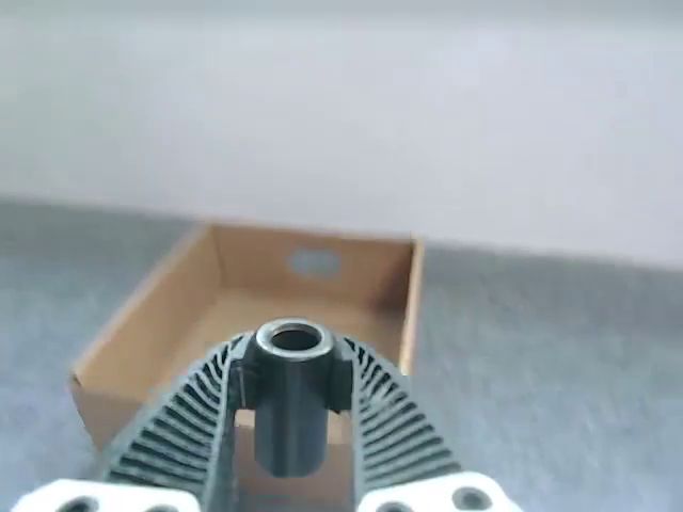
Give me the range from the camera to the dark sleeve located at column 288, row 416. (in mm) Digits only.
113
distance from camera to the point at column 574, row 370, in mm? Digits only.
356
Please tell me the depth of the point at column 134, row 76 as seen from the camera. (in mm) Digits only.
492
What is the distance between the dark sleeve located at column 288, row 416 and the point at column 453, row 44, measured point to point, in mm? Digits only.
369
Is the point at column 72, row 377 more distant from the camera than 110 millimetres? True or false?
True
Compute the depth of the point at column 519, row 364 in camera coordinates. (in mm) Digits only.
363
